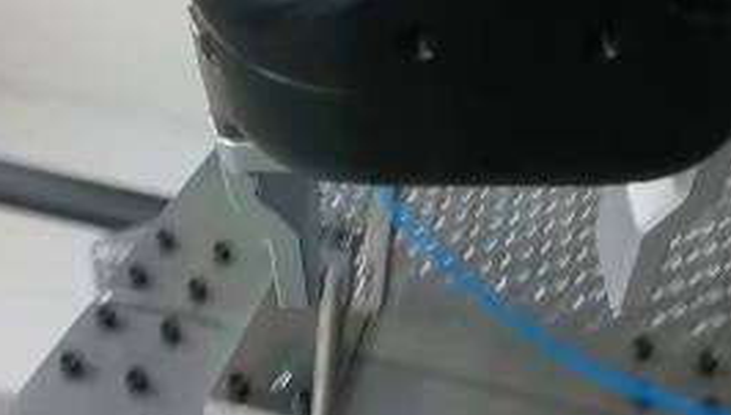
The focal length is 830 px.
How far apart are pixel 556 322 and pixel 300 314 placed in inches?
4.92

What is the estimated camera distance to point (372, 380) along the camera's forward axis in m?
0.36

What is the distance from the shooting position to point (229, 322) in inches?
15.14

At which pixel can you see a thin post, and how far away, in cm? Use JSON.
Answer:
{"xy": [325, 394], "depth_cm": 27.3}

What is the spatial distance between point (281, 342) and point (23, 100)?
1.65 m

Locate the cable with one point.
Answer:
(520, 328)

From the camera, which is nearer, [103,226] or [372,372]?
[372,372]

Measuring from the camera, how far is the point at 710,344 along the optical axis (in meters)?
0.40

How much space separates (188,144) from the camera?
1.75 metres

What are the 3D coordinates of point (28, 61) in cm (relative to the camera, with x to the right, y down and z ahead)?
(-70.7, -30.5, 180.9)

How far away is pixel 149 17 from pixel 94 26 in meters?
0.13

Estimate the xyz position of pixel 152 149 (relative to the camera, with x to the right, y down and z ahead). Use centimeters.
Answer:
(-43.3, -11.7, 172.9)

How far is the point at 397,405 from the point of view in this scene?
1.161 feet

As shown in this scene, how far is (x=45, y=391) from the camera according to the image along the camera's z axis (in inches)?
13.61

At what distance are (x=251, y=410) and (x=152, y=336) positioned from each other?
0.07 m

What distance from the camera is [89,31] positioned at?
68.03 inches

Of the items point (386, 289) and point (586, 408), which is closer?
point (586, 408)

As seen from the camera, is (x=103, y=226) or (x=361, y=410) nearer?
(x=361, y=410)

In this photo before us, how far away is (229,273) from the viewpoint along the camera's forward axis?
1.352 feet
